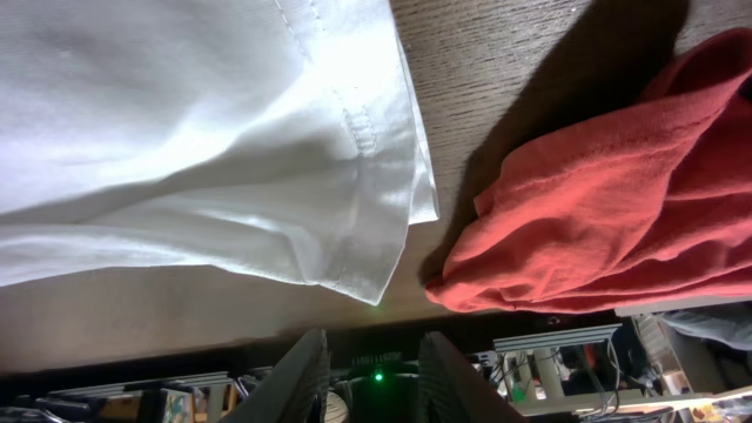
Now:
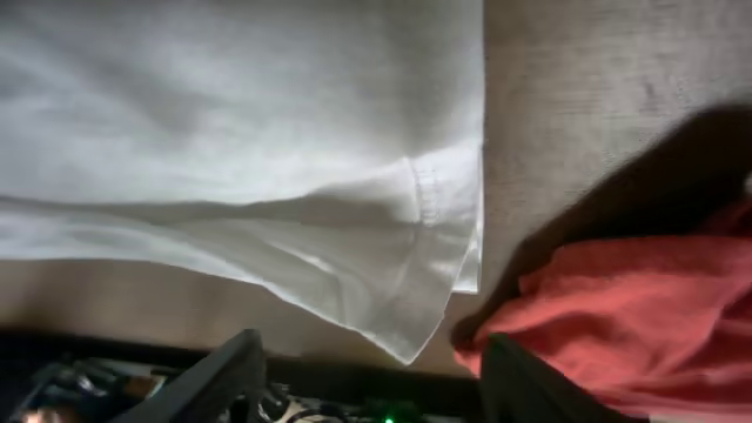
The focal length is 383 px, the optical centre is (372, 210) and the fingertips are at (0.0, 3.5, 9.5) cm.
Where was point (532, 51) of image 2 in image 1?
out of view
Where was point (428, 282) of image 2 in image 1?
[381, 218]
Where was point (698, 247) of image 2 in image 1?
[640, 116]
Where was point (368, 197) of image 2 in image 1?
[295, 136]
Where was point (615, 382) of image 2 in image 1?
[580, 284]
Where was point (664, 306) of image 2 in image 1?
[616, 189]
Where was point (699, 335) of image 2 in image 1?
[652, 212]
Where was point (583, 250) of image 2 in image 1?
[530, 150]
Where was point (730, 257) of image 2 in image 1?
[671, 120]
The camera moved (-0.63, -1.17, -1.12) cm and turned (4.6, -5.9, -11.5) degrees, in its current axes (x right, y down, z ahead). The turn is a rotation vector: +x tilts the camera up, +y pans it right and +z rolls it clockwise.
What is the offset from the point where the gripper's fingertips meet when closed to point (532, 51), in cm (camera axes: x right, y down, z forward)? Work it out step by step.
In image 1: out of view, so can't triangulate
Depth by eye: about 9.4 cm
Right of the camera = (x - centre x) * depth / focal length = (532 - 372) * 9.4 / 383 = 3.9 cm
Down from the camera = (y - centre y) * depth / focal length = (51 - 210) * 9.4 / 383 = -3.9 cm
From the fingertips = (right, down, depth) - fingertips = (3.9, -3.9, 9.4) - (0.0, 3.5, 9.5) = (3.9, -7.4, -0.1) cm
Would the fingertips close on that exact spot? no
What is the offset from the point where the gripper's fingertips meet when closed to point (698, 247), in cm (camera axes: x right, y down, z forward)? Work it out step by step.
In image 1: (640, 116)
Lens distortion: small
Corrected for the turn = (640, 116) rotated by (-4.6, 5.9, 11.5) degrees = (712, 204)
Parallax in y = 204 - 247 = -43 px
Pixels from centre = 204 - 210 = -6 px
Depth = (focal length * move down - pixels from centre * move ahead) / parallax = (383 * (-1.17) - (-6) * (-1.12)) / (-43) = (-448.11 - 6.72) / (-43) = -454.83 / (-43) = 10.6 cm
Right of the camera: about 9.2 cm
Down from the camera: about 1.0 cm
From the fingertips = (right, down, depth) - fingertips = (9.2, 1.0, 10.6) - (0.0, 3.5, 9.5) = (9.2, -2.5, 1.1) cm
Would the fingertips close on that exact spot? no
